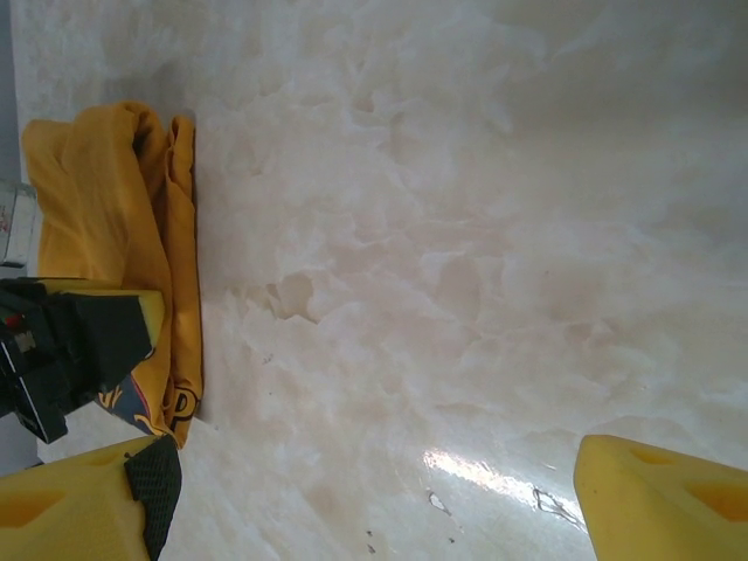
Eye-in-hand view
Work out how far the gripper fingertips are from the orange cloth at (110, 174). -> About 26.9 cm.
